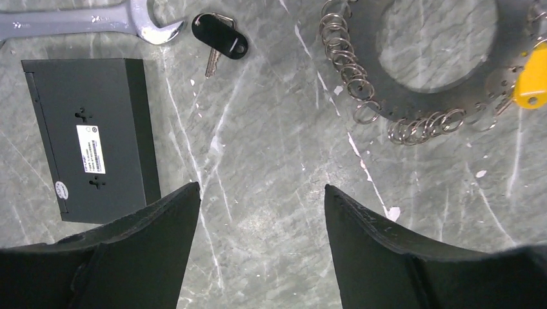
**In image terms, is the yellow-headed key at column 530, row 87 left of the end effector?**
nope

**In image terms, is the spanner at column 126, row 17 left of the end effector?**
yep

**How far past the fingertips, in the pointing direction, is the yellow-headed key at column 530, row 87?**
approximately 92 mm

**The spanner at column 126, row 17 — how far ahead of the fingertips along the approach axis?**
approximately 157 mm

